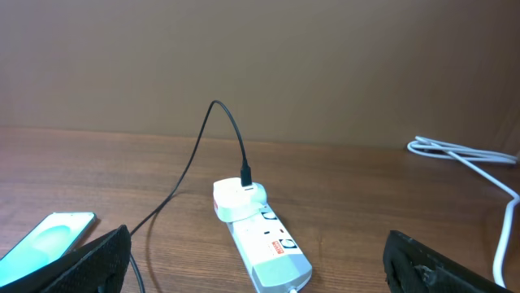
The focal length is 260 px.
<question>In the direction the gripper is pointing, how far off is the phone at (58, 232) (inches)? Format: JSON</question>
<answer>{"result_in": 7.4}</answer>
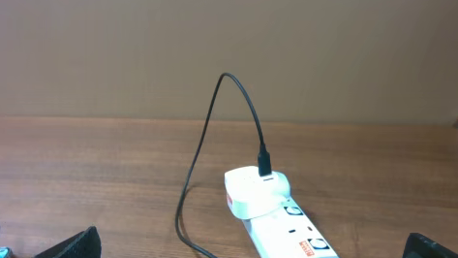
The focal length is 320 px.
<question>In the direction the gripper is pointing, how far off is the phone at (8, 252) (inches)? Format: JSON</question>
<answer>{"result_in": 6.8}</answer>
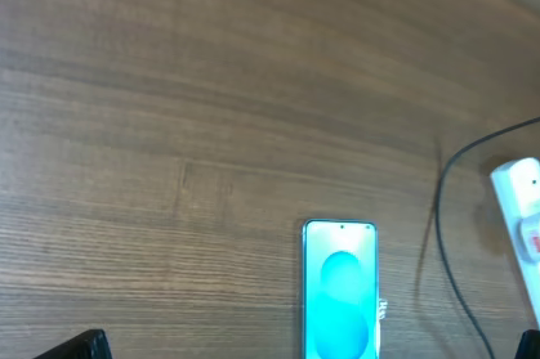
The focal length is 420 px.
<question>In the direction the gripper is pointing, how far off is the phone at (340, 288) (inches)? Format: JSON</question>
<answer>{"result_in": 8.4}</answer>
